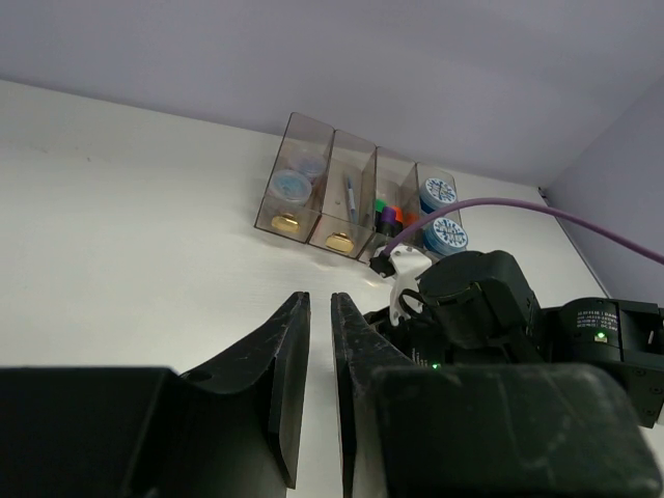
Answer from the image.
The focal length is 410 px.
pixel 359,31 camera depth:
0.61 metres.
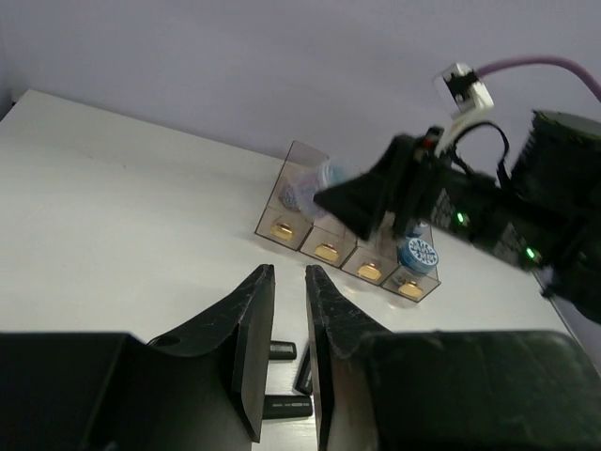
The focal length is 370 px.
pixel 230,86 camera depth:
0.66 metres.
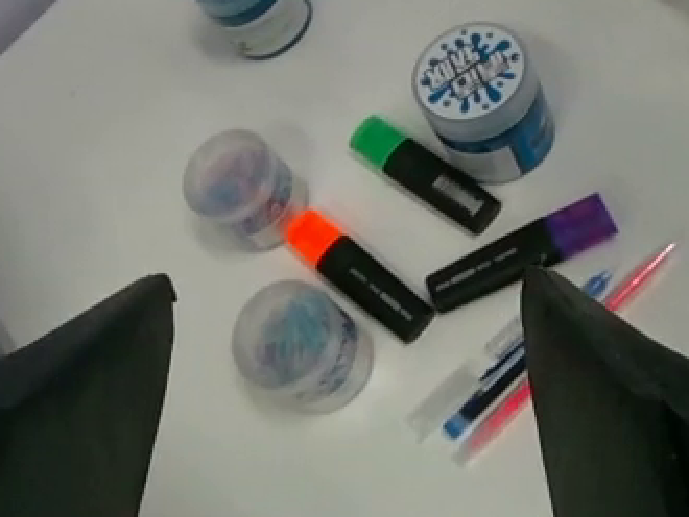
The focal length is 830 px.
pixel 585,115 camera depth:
0.46 metres.
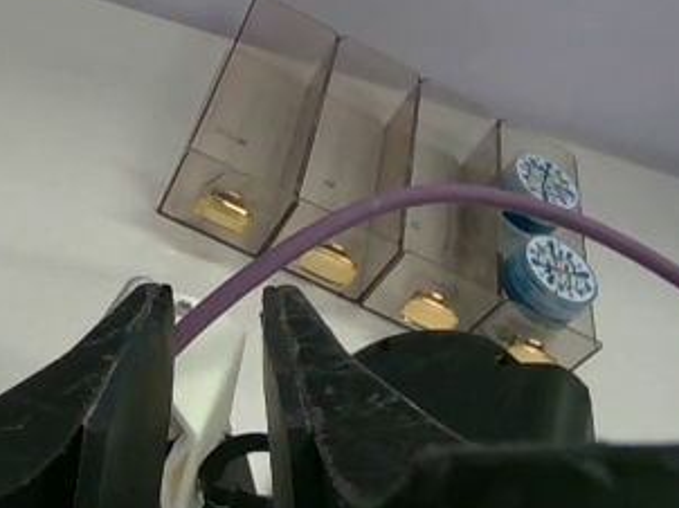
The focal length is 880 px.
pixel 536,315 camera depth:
0.62 metres.
